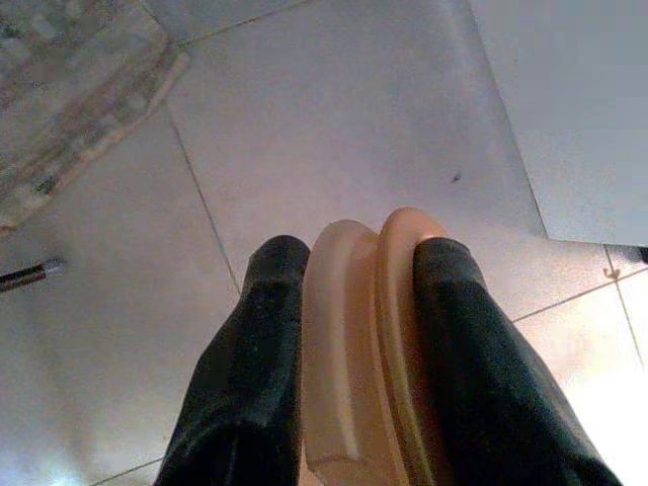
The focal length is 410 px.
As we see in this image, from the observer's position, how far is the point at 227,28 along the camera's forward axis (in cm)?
62.4

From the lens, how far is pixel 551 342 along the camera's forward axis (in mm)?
699

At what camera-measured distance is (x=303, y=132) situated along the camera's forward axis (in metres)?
0.64

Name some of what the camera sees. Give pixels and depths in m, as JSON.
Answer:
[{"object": "tiled floor", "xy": [334, 132], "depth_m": 0.644}]

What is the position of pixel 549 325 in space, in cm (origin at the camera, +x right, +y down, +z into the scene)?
(37.7, 14.0, 69.7)

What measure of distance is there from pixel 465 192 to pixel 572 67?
229 mm

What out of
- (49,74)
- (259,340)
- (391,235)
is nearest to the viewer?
(259,340)

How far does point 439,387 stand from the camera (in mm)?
63

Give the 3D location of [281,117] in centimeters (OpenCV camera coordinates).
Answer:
(-7.1, -19.4, 63.8)

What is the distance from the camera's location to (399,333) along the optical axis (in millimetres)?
72

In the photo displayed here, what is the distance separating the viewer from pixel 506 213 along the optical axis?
0.67 m

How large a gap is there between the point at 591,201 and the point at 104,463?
82.3 cm

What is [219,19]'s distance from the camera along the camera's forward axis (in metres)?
0.62

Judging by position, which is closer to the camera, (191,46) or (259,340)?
(259,340)

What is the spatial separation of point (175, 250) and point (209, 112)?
219 mm

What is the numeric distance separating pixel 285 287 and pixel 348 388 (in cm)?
2.2

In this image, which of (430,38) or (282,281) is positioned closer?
(282,281)

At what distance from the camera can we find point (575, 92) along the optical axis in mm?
502
